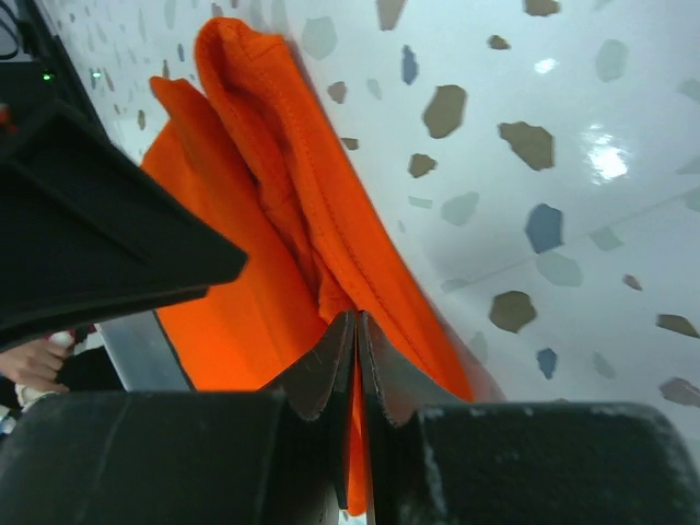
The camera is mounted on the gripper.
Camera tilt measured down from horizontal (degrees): 38
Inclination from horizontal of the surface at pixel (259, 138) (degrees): 88
